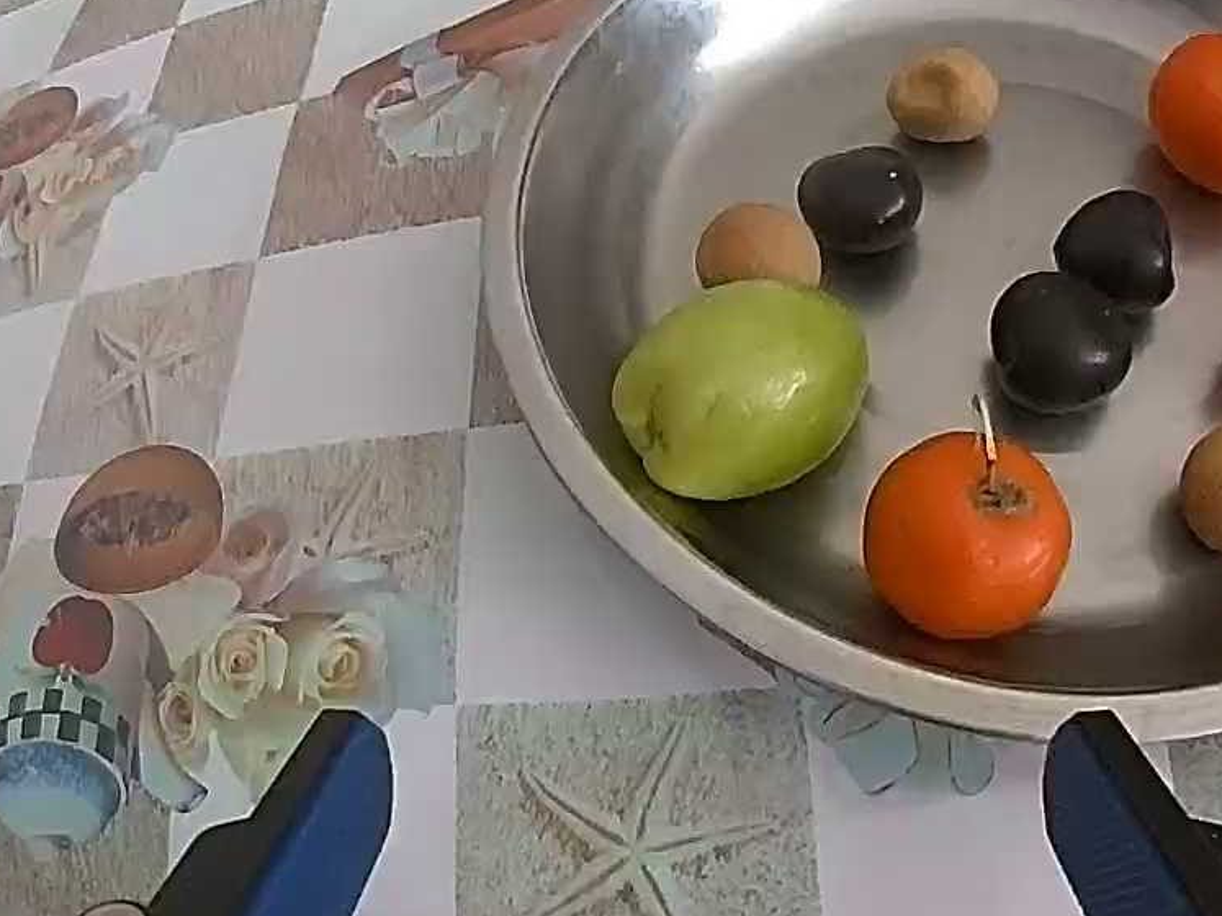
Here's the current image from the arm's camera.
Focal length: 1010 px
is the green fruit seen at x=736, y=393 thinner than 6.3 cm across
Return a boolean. True
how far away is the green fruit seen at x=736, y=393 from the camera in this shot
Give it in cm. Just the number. 17
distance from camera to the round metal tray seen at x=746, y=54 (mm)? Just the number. 249
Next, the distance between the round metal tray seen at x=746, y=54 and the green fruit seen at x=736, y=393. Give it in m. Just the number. 0.12
